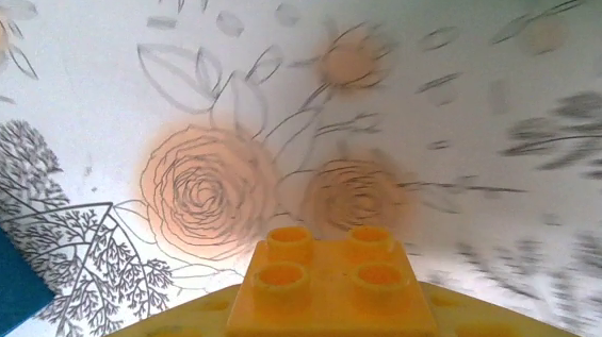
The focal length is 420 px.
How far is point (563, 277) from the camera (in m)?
0.11
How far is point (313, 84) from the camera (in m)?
0.11
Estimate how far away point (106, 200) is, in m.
0.12
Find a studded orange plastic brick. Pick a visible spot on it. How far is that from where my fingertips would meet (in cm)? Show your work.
Where the fingertips would meet: pixel (329, 304), depth ~ 9.3 cm
Studded orange plastic brick: pixel (331, 322), depth ~ 6.6 cm
Forward = object depth - fingertip depth = 6.6 - 9.3 = -2.7 cm
Right of the fingertips ~ 0.0 cm
Down from the fingertips ~ -0.7 cm
Distance = sqrt(forward**2 + right**2 + down**2) = sqrt((-2.7)**2 + 0.0**2 + (-0.7)**2) = 2.8 cm
